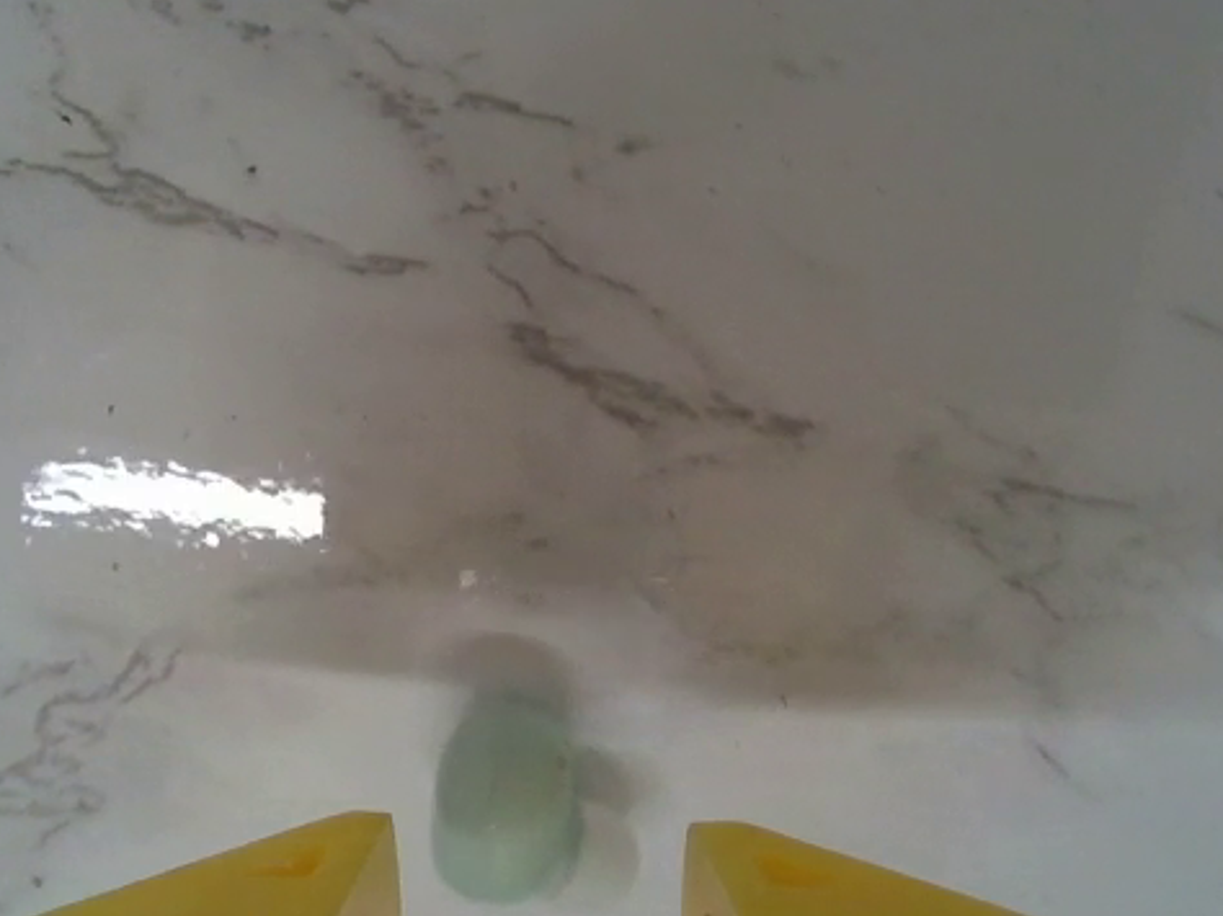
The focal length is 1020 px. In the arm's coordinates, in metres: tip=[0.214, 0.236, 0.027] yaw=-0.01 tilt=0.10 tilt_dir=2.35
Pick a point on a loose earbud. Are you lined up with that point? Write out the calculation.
Loose earbud: pixel (504, 801)
Going straight down, the gripper lands at: (550, 779)
Gap right in the image: about -0.004 m
Gap up in the image: about -0.002 m
Image right, in the arm's axes = (cos(yaw), sin(yaw)) = (cos(-0.01), sin(-0.01)) = (1.000, -0.010)
Image up, in the arm's axes = (-sin(yaw), cos(yaw)) = (0.010, 1.000)
Move = gap right * image right + gap up * image up = -0.004 * (1.000, -0.010) + (-0.002) * (0.010, 1.000) = (-0.004, -0.002) m
Goal = tip + move = (0.214, 0.236) + (-0.004, -0.002) = (0.210, 0.234) m
Distance to move = sqrt((-0.004)^2 + (-0.002)^2) = 0.004 m
Lined up (within 0.02 m)? 0.004 < 0.02, so yes
